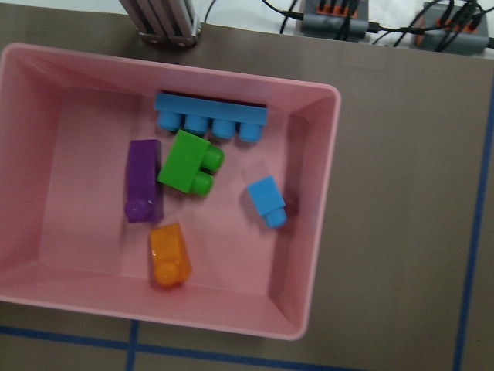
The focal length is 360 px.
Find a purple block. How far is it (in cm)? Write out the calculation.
Pixel: (144, 193)
Edge pixels: (141, 141), (144, 221)
Size in the image = √((144 - 141)² + (221 - 141)²) = 80 px
True size ≈ 9.2 cm
Distance from the camera = focal length × true size / size in the image = 360 × 9.2 / 80 = 41.4 cm
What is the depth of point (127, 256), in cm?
43.0
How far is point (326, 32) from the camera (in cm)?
51.1
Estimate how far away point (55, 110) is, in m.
0.423
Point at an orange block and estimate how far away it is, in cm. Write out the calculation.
Pixel: (168, 253)
Edge pixels: (160, 228), (176, 284)
Size in the image = √((176 - 160)² + (284 - 228)²) = 58 px
True size ≈ 6.5 cm
Distance from the camera = focal length × true size / size in the image = 360 × 6.5 / 58 = 40.3 cm
